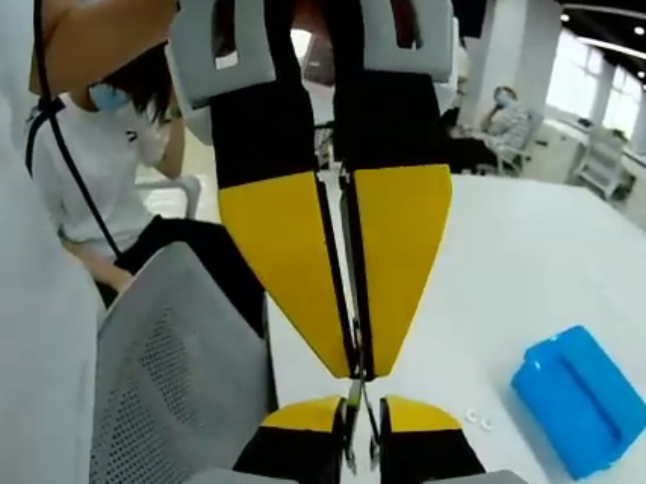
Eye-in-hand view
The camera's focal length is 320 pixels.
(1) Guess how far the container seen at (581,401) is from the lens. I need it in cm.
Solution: That's 25.4 cm.
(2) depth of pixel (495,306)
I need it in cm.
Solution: 40.0 cm or so.
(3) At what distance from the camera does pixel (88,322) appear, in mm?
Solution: It's roughly 157 mm from the lens.
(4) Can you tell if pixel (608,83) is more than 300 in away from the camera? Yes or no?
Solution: No.
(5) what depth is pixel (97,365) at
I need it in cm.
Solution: Approximately 15.2 cm.
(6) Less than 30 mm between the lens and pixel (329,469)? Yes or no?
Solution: No.
